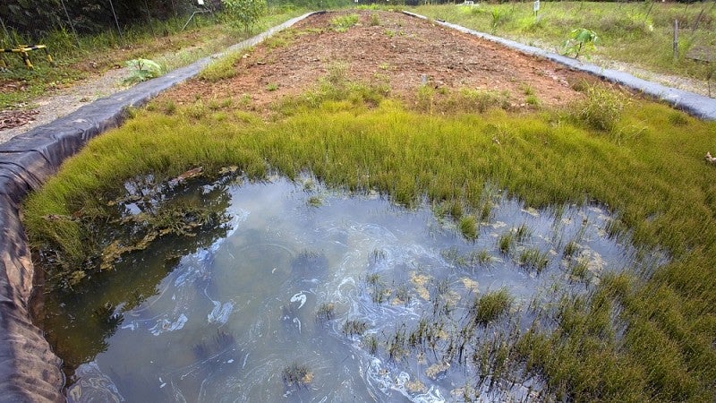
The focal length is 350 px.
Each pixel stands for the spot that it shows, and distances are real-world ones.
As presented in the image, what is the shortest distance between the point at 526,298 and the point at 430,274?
0.72m

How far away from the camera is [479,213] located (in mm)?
3412

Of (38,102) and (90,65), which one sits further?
(90,65)

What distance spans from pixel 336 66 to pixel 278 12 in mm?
13679

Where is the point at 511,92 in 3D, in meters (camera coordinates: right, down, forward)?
(2.65, -1.88, 5.97)

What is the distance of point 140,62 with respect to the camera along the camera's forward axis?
21.9 ft

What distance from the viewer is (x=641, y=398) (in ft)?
5.92

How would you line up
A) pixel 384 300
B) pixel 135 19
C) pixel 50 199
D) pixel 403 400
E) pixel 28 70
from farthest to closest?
pixel 135 19
pixel 28 70
pixel 50 199
pixel 384 300
pixel 403 400

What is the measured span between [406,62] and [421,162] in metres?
4.50

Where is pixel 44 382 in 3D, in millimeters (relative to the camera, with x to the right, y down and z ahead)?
(-1783, 1030, 1964)

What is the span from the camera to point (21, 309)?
238 cm

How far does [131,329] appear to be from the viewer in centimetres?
249

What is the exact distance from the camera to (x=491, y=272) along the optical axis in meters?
2.81

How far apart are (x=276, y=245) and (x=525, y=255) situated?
85.5 inches

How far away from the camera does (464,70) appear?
7105 millimetres

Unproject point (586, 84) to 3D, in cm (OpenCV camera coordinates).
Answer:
(396, -202, 598)

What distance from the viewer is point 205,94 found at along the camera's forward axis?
237 inches

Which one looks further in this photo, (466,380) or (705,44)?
(705,44)

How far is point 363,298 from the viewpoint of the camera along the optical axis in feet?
8.72

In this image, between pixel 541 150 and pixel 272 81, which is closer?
pixel 541 150

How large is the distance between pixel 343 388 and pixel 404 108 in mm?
4347

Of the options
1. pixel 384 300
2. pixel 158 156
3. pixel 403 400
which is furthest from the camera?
pixel 158 156

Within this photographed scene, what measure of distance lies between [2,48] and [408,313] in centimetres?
928
